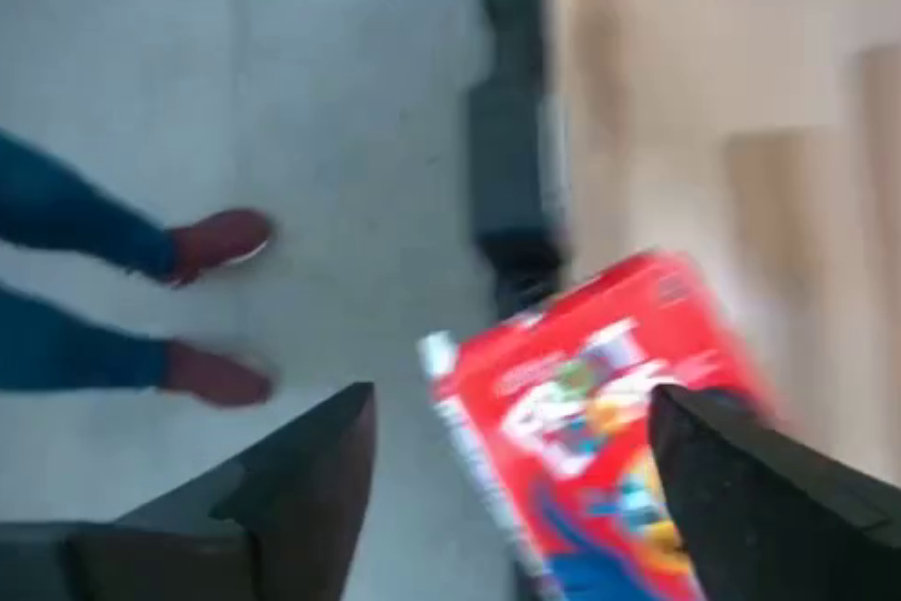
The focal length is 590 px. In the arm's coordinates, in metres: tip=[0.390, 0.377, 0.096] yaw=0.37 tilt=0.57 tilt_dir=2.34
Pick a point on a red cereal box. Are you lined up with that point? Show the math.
Red cereal box: at (599, 416)
Going straight down, the gripper lands at: (540, 410)
Offset right in the image ~ 0.013 m
Offset up in the image ~ -0.002 m
Image right, in the arm's axes = (cos(yaw), sin(yaw)) = (cos(0.37), sin(0.37)) = (0.932, 0.362)
Image up, in the arm's axes = (-sin(yaw), cos(yaw)) = (-0.362, 0.932)
Move = offset right * image right + offset up * image up = 0.013 * (0.932, 0.362) + (-0.002) * (-0.362, 0.932) = (0.013, 0.003) m
Goal = tip + move = (0.390, 0.377) + (0.013, 0.003) = (0.403, 0.380) m
Distance to move = sqrt(0.013**2 + 0.003**2) = 0.013 m
Lined up (within 0.02 m)? 0.013 < 0.02, so yes
